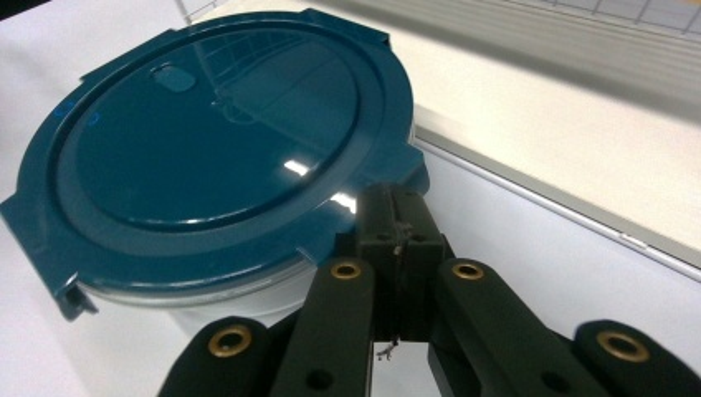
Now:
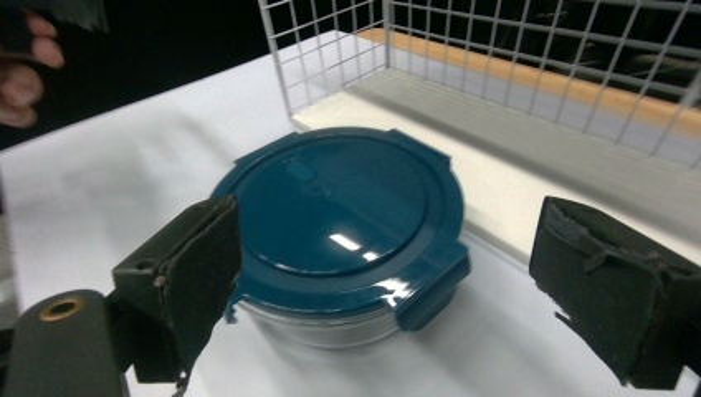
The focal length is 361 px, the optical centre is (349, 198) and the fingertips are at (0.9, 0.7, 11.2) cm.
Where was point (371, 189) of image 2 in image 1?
[280, 89]
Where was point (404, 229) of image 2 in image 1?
[329, 135]
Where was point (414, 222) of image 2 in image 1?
[343, 125]
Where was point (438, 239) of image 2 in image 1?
[380, 144]
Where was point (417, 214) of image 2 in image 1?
[346, 114]
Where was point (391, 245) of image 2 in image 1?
[313, 159]
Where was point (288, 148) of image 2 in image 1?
[160, 51]
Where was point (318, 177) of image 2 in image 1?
[202, 84]
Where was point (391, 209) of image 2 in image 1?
[309, 112]
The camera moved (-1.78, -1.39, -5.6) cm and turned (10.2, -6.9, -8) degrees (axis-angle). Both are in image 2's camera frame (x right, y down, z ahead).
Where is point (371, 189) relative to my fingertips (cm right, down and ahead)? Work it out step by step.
Match in image 1: (280, 89)
Lens distortion: small
Corrected for the turn = (280, 89) rotated by (-10.2, 6.9, 8) degrees = (337, 152)
Disparity in y = 152 − 189 = -37 px
Pixels from centre = 152 − 198 = -46 px
Depth = (focal length × move down − pixels from centre × move ahead) ÷ disparity = (361 × (-1.39) − (-46) × (-5.6)) ÷ (-37) = (-501.79 − 257.6) ÷ (-37) = -759.39 ÷ (-37) = 20.5 cm
Right of the camera = (x − centre x) × depth ÷ focal length = (371 − 349) × 20.5 ÷ 361 = 1.2 cm
Down from the camera = (y − centre y) × depth ÷ focal length = (189 − 198) × 20.5 ÷ 361 = -0.5 cm
Offset = (right, down, depth) − fingertips = (1.2, -0.5, 20.5) − (0.9, 0.7, 11.2) = (0.3, -1.2, 9.3) cm
If I closed now, would that point be between the fingertips? no
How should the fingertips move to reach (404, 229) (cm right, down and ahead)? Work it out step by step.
Match in image 1: (329, 135)
Lens distortion: small
Corrected for the turn = (329, 135) rotated by (-10.2, 6.9, 8) degrees = (377, 201)
Disparity in y = 201 − 229 = -28 px
Pixels from centre = 201 − 198 = 3 px
Depth = (focal length × move down − pixels from centre × move ahead) ÷ disparity = (361 × (-1.39) − 3 × (-5.6)) ÷ (-28) = (-501.79 − (-16.8)) ÷ (-28) = -484.99 ÷ (-28) = 17.3 cm
Right of the camera = (x − centre x) × depth ÷ focal length = (404 − 349) × 17.3 ÷ 361 = 2.6 cm
Down from the camera = (y − centre y) × depth ÷ focal length = (229 − 198) × 17.3 ÷ 361 = 1.5 cm
Offset = (right, down, depth) − fingertips = (2.6, 1.5, 17.3) − (0.9, 0.7, 11.2) = (1.7, 0.8, 6.1) cm
If I closed now, would that point be between the fingertips? no
